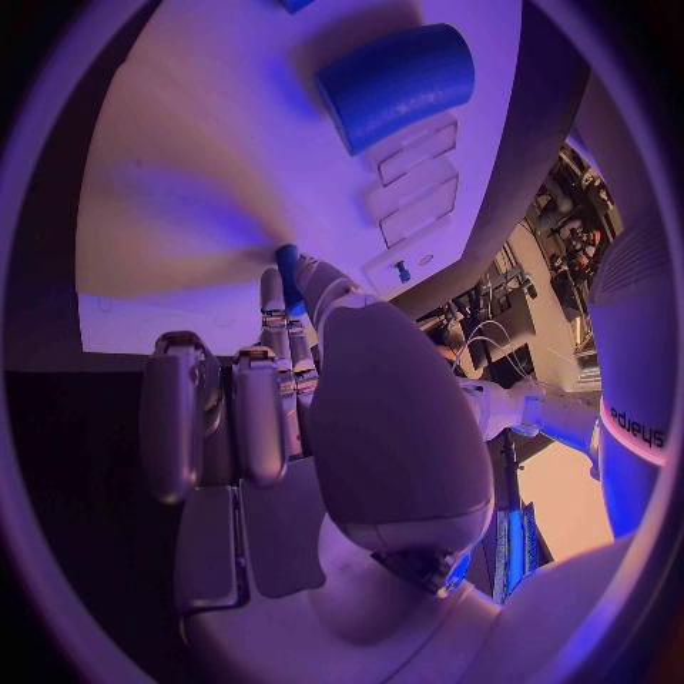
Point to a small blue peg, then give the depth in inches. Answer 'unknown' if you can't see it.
[288, 265], 4.7 inches

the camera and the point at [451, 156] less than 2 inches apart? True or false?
False

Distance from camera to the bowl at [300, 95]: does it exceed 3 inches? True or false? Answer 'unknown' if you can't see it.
unknown

